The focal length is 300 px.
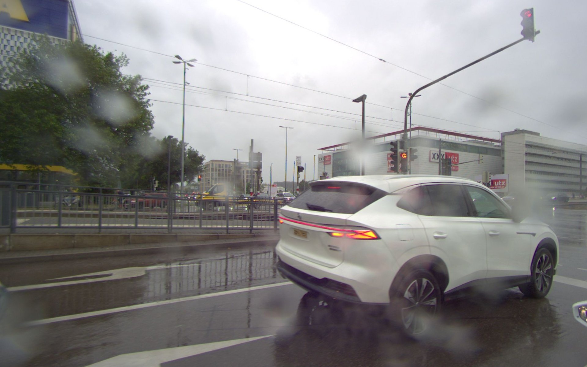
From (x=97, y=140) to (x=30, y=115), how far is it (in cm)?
757

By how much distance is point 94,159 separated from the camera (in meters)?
29.9

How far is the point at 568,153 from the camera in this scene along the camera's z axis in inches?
1068

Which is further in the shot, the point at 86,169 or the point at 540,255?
the point at 86,169

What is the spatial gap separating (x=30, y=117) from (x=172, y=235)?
33677 mm

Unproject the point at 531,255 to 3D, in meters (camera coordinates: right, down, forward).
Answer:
(3.28, 0.94, 4.19)

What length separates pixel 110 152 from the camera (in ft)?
98.6

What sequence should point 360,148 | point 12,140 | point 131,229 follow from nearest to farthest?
point 131,229
point 360,148
point 12,140

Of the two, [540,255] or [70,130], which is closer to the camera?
[540,255]

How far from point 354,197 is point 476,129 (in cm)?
3568

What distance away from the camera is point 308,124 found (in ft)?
68.3

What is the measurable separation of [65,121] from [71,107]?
2431 millimetres

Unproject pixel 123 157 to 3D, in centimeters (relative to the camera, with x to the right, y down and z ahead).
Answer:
(-1837, -285, 3205)

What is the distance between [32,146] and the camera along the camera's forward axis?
28.5m

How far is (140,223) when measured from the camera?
8.07 meters

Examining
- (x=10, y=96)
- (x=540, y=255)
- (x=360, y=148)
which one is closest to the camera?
(x=540, y=255)

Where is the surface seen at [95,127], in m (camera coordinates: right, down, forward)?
(-19.12, -5.29, 28.72)

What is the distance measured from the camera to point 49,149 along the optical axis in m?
29.3

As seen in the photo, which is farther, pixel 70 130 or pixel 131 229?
pixel 70 130

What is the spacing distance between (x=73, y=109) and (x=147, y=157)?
67.0 feet

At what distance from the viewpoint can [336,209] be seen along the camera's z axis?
3006 millimetres

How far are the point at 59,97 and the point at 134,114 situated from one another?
780 cm

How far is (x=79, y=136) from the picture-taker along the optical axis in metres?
30.7
